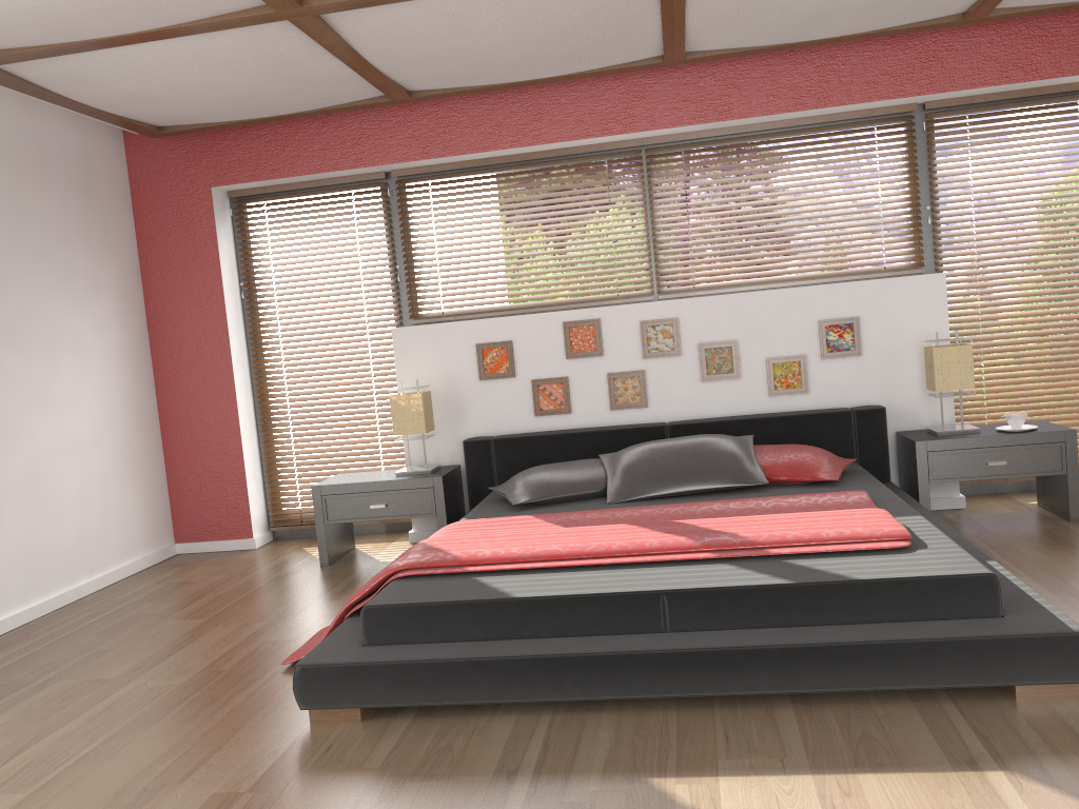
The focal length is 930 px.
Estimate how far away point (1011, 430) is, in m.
4.40
